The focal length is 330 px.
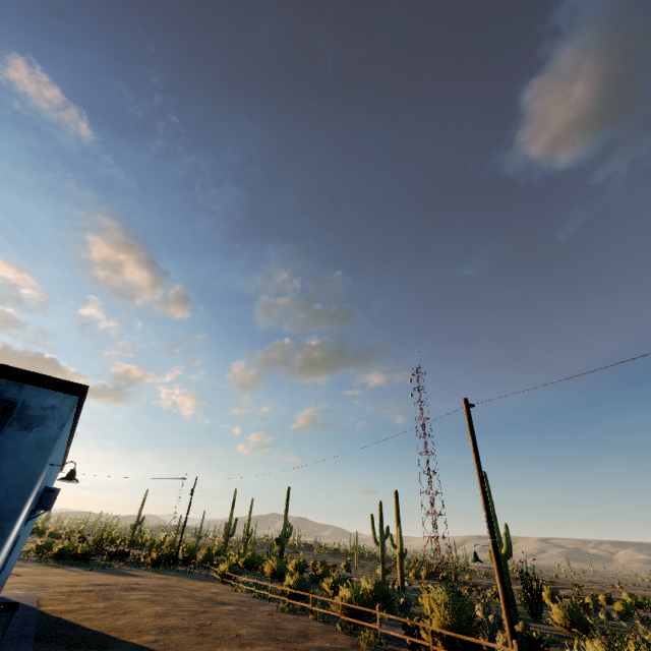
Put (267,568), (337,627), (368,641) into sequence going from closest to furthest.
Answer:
(368,641), (337,627), (267,568)

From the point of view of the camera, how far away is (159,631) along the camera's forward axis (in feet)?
32.9

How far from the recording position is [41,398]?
269 inches

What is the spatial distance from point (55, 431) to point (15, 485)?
105 centimetres

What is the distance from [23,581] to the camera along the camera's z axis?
1780cm

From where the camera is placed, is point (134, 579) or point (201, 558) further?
point (201, 558)

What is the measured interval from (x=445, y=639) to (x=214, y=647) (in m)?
6.85

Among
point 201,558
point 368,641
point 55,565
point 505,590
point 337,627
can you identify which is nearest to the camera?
point 505,590

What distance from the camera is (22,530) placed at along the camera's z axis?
912 centimetres

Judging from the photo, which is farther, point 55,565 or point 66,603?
point 55,565

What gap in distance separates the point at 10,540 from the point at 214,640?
6472 millimetres

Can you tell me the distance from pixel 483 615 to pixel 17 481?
100 feet

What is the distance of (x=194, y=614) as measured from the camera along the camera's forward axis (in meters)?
12.9

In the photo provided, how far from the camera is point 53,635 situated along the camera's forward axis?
907 centimetres

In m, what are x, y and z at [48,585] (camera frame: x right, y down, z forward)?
(-14.72, 13.80, 17.28)

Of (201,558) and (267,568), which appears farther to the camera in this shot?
(201,558)

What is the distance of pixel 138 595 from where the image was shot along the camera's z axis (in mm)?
16109

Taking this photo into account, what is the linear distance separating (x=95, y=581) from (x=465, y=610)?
2137cm

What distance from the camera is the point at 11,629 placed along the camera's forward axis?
9.19m

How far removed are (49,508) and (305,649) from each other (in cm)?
840

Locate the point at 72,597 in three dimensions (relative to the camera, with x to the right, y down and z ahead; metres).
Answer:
(-11.40, 12.27, 14.68)

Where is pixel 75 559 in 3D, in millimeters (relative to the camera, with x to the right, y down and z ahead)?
(-23124, 21711, 30141)

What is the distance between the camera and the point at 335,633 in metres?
12.8
